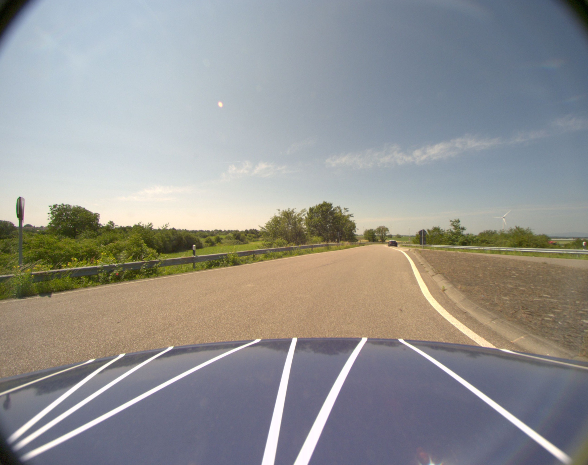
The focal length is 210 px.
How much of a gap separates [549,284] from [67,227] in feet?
259

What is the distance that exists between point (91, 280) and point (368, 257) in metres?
14.0

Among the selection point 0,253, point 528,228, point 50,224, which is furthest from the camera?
point 528,228

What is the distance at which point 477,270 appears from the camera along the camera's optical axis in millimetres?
7799

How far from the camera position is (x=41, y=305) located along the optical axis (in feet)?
16.7

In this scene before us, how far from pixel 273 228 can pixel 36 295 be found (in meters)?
19.6

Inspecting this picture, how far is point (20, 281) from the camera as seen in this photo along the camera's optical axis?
5.58 meters

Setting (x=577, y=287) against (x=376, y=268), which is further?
(x=376, y=268)

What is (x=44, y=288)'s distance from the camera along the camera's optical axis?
5.84m

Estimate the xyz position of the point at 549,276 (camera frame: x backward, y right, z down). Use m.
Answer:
(-6.56, 8.09, 1.31)

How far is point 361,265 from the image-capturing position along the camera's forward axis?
10664 mm

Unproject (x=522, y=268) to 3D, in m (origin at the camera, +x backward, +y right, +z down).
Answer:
(-8.11, 8.93, 1.30)

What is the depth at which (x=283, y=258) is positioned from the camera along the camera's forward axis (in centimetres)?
1461

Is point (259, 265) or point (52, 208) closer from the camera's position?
point (259, 265)

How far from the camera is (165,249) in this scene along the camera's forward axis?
60.5 m

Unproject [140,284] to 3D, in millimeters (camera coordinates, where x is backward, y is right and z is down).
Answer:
(-7149, -5337, 1717)

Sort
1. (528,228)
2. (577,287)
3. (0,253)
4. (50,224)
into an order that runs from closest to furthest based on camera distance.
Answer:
(577,287)
(0,253)
(50,224)
(528,228)

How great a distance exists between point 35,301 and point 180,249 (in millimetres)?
69545

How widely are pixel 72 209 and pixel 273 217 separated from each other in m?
62.0

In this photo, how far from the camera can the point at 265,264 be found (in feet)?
37.6

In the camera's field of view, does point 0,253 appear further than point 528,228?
No

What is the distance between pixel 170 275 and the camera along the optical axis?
27.4 ft

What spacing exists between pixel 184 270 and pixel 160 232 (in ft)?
199
